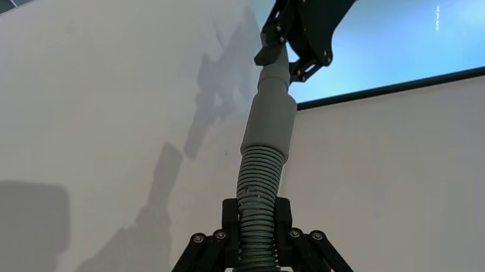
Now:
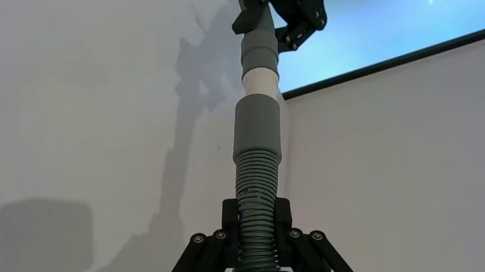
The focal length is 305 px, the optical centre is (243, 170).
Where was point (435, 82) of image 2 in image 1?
[430, 112]
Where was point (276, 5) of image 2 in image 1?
[290, 41]
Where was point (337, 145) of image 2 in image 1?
[334, 160]
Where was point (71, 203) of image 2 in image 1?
[106, 191]
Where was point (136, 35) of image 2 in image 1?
[166, 51]
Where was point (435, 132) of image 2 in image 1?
[425, 158]
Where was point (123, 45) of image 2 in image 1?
[156, 59]
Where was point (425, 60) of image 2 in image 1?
[423, 90]
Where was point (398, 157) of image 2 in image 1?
[388, 178]
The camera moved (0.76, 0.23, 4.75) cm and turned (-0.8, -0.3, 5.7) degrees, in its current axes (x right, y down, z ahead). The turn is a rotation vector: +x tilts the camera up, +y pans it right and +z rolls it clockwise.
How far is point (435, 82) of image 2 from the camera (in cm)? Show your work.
Same point in image 1: (430, 112)
Lens distortion: small
Without the rotation = (430, 112) rotated by (0.8, 0.3, -5.7) degrees = (426, 89)
Shift in x = 426 - 435 = -9 px, too small to triangulate
Estimated depth: about 69.1 cm
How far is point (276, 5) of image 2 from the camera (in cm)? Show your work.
Same point in image 1: (290, 41)
Lens distortion: small
Without the rotation = (290, 41) rotated by (0.8, 0.3, -5.7) degrees = (279, 32)
Shift in y = 32 - 5 = 27 px
Pixels from centre = 32 - 170 = -138 px
Depth = (focal length * move down - pixels from centre * move ahead) / shift = (305 * 0.23 - (-138) * 4.75) / 27 = (70.15 - (-655.5)) / 27 = 725.65 / 27 = 26.9 cm
